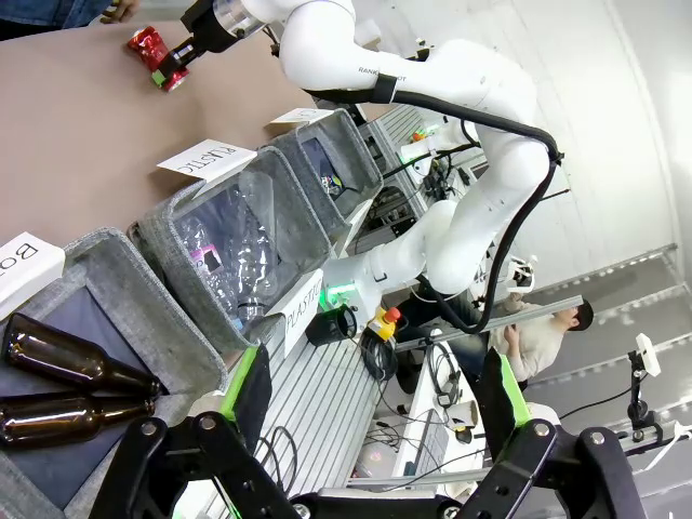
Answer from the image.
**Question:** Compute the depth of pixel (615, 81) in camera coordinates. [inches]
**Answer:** about 92.5 inches

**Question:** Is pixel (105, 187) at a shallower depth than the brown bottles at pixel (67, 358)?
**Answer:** no

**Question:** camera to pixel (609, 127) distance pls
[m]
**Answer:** about 2.551 meters

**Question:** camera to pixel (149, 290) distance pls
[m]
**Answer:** about 0.394 meters

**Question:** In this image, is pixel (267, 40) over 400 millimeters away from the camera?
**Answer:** yes

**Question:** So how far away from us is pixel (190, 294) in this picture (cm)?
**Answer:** about 45.8 centimeters

